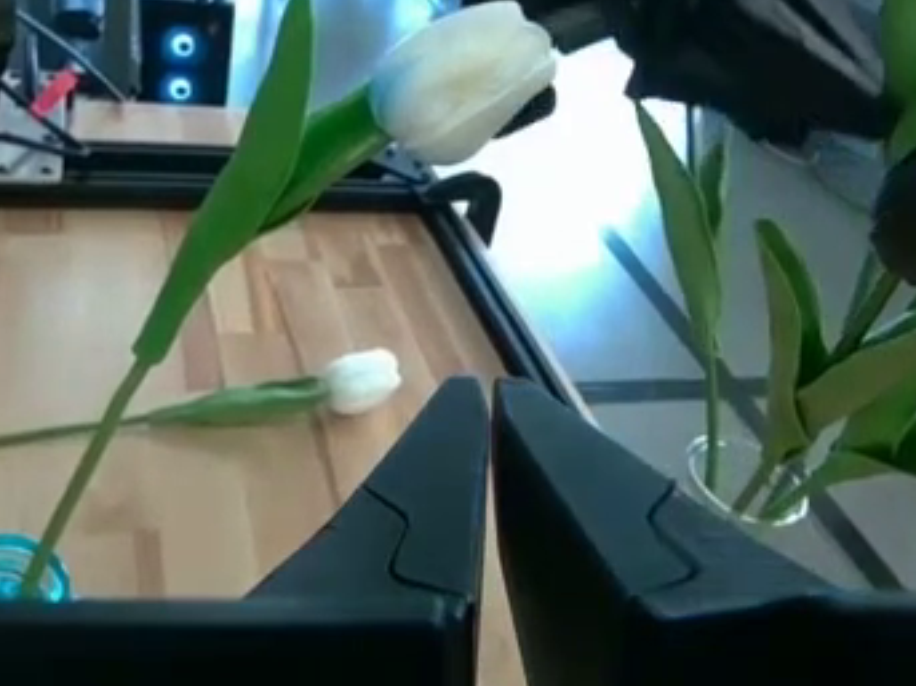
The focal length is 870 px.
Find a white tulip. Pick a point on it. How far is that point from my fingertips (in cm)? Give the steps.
Where the fingertips would meet: pixel (506, 423), depth ≈ 10.9 cm
White tulip: pixel (359, 375), depth ≈ 50.1 cm
Forward = object depth − fingertip depth = 50.1 − 10.9 = 39.2 cm
Right of the fingertips ≈ -4.7 cm
Down from the fingertips ≈ 3.9 cm
Straight-line distance = √(forward² + right² + down²) = √(39.2² + (-4.7)² + 3.9²) = 39.7 cm
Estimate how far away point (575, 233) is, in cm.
250.6
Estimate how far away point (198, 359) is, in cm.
52.7
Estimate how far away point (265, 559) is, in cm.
42.1
